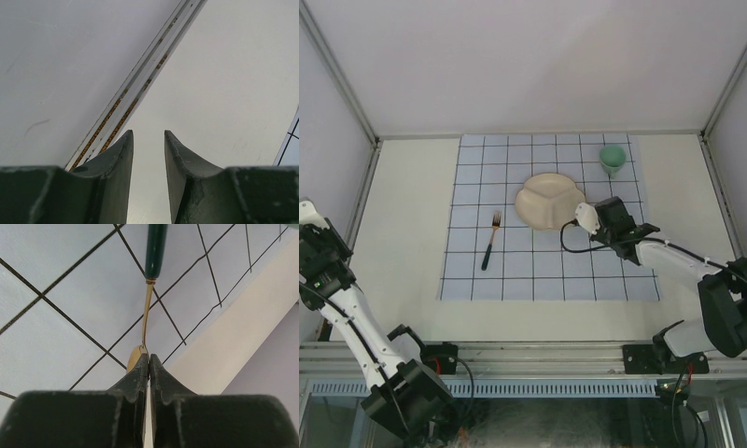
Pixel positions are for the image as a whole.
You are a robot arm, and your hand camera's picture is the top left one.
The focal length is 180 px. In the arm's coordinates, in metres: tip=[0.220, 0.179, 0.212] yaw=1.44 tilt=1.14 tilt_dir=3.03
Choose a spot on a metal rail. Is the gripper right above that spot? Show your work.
Metal rail: at (140, 88)
Going straight down, the gripper lands at: (153, 150)
Error right in the image ≈ -0.027 m
Error up in the image ≈ 0.129 m
Image right, in the arm's axes = (cos(yaw), sin(yaw)) = (cos(1.44), sin(1.44)) = (0.130, 0.991)
Image up, in the arm's axes = (-sin(yaw), cos(yaw)) = (-0.991, 0.130)
Move = error right × image right + error up × image up = -0.027 × (0.130, 0.991) + 0.129 × (-0.991, 0.130) = (-0.131, -0.010) m
New position = tip + move = (0.220, 0.179) + (-0.131, -0.010) = (0.089, 0.169) m
Length of the move = √((-0.131)² + (-0.010)²) = 0.131 m
Lined up (within 0.02 m)? 0.131 ≥ 0.02, so no
